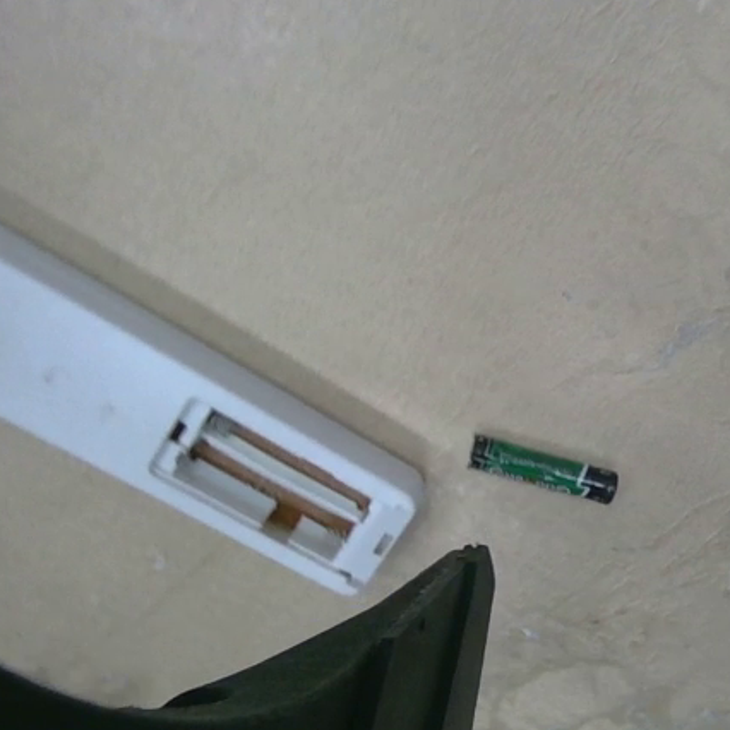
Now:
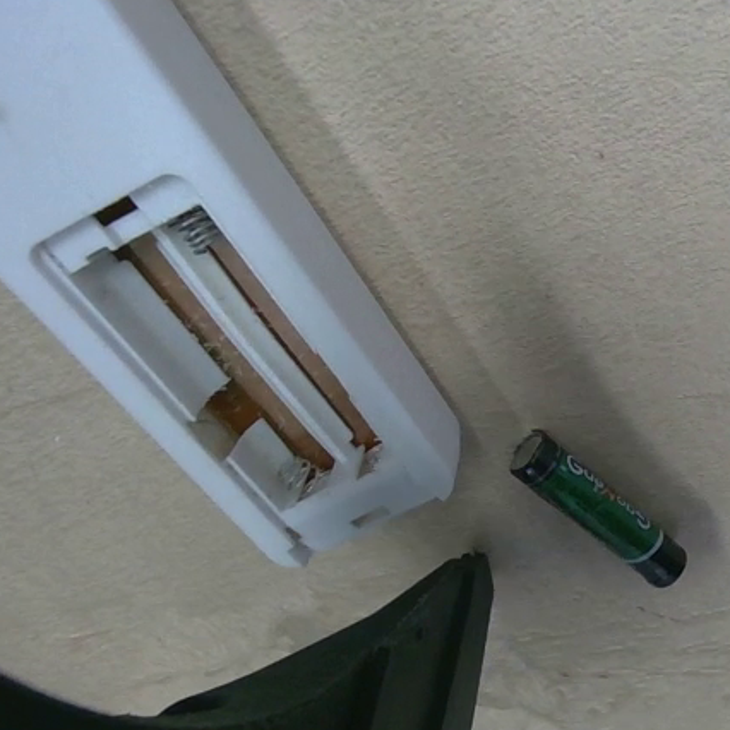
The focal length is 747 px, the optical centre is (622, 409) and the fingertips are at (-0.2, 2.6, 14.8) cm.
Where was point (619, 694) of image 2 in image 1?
[644, 623]
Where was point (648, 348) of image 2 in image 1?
[505, 373]
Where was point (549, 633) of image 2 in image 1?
[564, 594]
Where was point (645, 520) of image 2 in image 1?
[575, 473]
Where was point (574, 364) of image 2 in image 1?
[468, 404]
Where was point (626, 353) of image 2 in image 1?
[494, 383]
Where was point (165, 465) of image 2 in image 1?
[276, 578]
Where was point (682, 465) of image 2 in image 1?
[575, 436]
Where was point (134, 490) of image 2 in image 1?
[266, 601]
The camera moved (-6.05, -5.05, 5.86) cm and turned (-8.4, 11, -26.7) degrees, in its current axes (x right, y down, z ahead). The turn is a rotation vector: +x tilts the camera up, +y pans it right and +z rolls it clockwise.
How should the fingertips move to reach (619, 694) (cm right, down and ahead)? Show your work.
In image 1: (644, 623)
Lens distortion: small
Corrected for the turn = (644, 623) rotated by (8.4, -11, 26.7) degrees = (432, 470)
Shift in y = 470 − 694 = -224 px
Pixels from centre = 470 − 409 = 61 px
Depth = (focal length × move down − pixels from centre × move ahead) / shift = (747 × (-5.05) − 61 × 5.86) / (-224) = (-3772.35 − 357.46) / (-224) = -4129.81 / (-224) = 18.4 cm
Right of the camera = (x − centre x) × depth / focal length = (619 − 622) × 18.4 / 747 = -0.1 cm
Down from the camera = (y − centre y) × depth / focal length = (694 − 409) × 18.4 / 747 = 7.0 cm
From the fingertips = (right, down, depth) − fingertips = (-0.1, 7.0, 18.4) − (-0.2, 2.6, 14.8) = (0.1, 4.4, 3.6) cm
Is that point where the fingertips would close? no
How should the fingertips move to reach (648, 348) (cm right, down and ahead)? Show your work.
In image 1: (505, 373)
Lens distortion: small
Corrected for the turn = (505, 373) rotated by (8.4, -11, 26.7) degrees = (410, 174)
Shift in x = 410 − 648 = -238 px
Pixels from centre = 410 − 622 = -212 px
Depth = (focal length × move right − pixels from centre × move ahead) / shift = (747 × (-6.05) − (-212) × 5.86) / (-238) = (-4519.35 − (-1242.32)) / (-238) = -3277.03 / (-238) = 13.8 cm
Right of the camera = (x − centre x) × depth / focal length = (648 − 622) × 13.8 / 747 = 0.5 cm
Down from the camera = (y − centre y) × depth / focal length = (348 − 409) × 13.8 / 747 = -1.1 cm
From the fingertips = (right, down, depth) − fingertips = (0.5, -1.1, 13.8) − (-0.2, 2.6, 14.8) = (0.7, -3.7, -1.0) cm
Is that point where the fingertips would close? no
